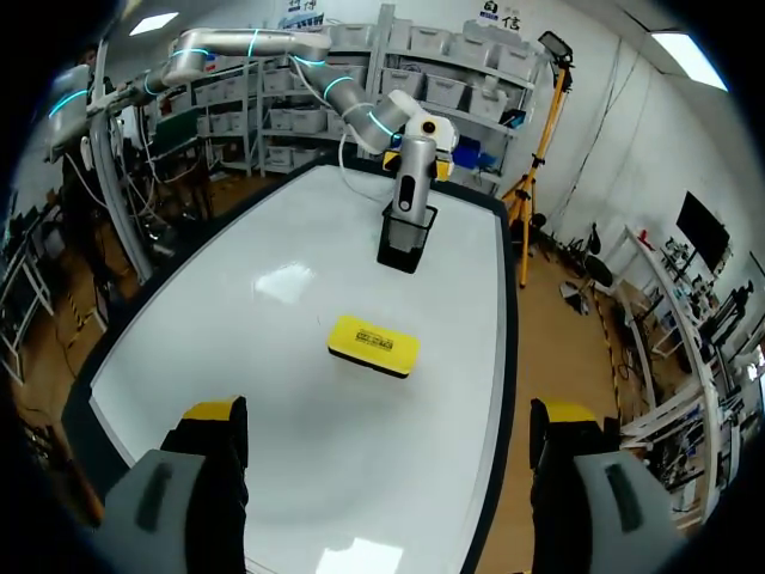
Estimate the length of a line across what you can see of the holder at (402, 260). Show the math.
Actual size ≈ 7.3 cm
Edges: (382, 226), (425, 242)
Apparent size = sqrt((425 - 382)^2 + (242 - 226)^2) = 46 px
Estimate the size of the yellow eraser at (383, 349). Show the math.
Actual size ≈ 10.8 cm
Edges: (331, 332), (415, 360)
Apparent size = sqrt((415 - 331)^2 + (360 - 332)^2) = 89 px
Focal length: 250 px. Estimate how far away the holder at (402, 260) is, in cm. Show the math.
Depth = focal length * actual size / apparent size = 250 * 7.3 / 46 = 39.7 cm
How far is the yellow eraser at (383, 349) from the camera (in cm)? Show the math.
Depth = focal length * actual size / apparent size = 250 * 10.8 / 89 = 30.3 cm
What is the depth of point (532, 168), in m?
1.441
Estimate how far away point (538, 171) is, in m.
1.908
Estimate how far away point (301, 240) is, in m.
0.456
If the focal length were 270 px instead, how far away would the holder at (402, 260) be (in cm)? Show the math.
Depth = focal length * actual size / apparent size = 270 * 7.3 / 46 = 42.8 cm
